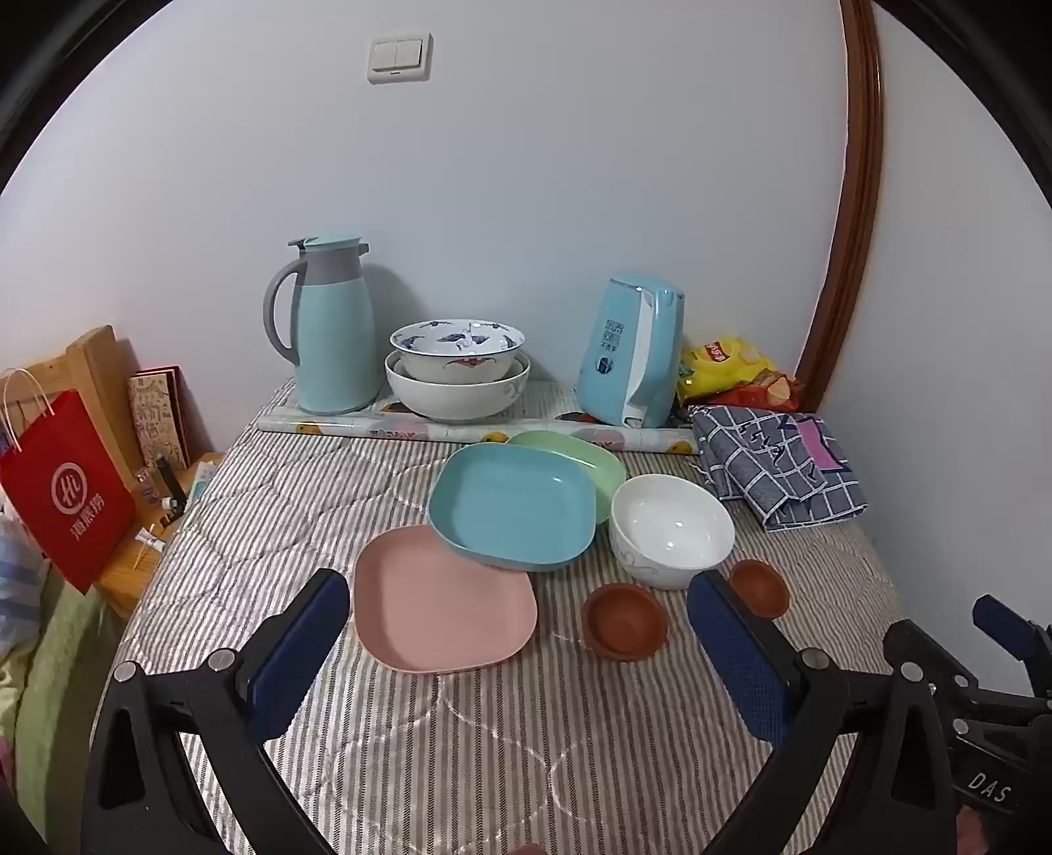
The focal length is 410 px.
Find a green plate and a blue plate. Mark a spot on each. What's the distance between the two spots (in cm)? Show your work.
Green plate: pixel (608, 473), depth ~ 45.5 cm
Blue plate: pixel (505, 506), depth ~ 37.4 cm
Gap in the image plane ~ 11.7 cm
Depth gap = 45.5 - 37.4 = 8.1 cm
Distance = sqrt(gap in the image plane**2 + depth gap**2) = sqrt(11.7**2 + 8.1**2) = 14.2 cm
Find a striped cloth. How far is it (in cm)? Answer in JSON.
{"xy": [564, 749], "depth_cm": 22.9}
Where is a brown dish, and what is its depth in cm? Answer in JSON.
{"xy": [757, 583], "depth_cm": 34.1}
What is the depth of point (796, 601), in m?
0.341
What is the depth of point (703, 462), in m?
0.493
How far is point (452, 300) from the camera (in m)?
0.582
